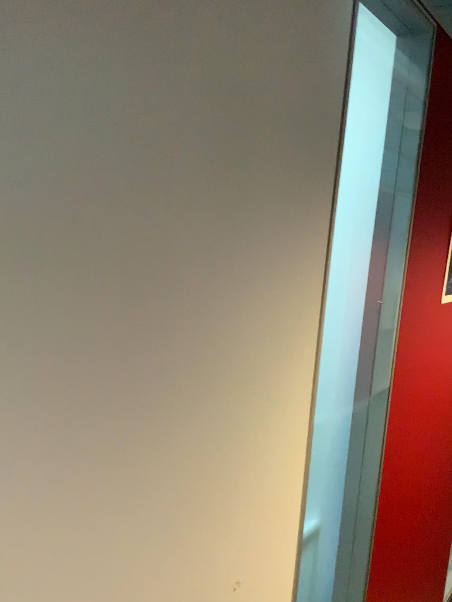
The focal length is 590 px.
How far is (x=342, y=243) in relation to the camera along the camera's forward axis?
151 centimetres

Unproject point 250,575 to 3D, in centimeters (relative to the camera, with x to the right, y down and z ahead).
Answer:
(4, 48, 102)

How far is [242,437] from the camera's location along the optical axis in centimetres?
94

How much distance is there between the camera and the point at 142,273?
27.2 inches

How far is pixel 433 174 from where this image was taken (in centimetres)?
162

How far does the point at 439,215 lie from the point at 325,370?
1.80ft

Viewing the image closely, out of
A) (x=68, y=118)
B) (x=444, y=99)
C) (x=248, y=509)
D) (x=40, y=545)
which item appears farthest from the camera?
(x=444, y=99)

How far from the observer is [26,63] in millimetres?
527

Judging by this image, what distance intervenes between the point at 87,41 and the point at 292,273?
1.76ft

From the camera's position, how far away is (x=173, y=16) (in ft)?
2.21

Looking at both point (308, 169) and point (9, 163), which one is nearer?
point (9, 163)

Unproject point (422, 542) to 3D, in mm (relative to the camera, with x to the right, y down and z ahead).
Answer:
(713, 877, 2128)

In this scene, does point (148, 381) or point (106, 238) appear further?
point (148, 381)

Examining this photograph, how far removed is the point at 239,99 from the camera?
0.81m

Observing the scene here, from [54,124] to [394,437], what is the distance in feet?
4.45

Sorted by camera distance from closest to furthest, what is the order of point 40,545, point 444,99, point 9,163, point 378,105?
point 9,163
point 40,545
point 378,105
point 444,99

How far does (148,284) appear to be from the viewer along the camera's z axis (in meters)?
0.70

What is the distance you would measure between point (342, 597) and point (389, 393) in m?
0.58

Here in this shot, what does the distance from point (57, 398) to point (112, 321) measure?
0.11 metres

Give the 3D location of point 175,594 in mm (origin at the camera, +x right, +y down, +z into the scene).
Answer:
(-71, 421, 836)

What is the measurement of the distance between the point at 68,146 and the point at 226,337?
14.9 inches

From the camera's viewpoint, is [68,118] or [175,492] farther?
[175,492]

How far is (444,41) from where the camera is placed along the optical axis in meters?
1.55
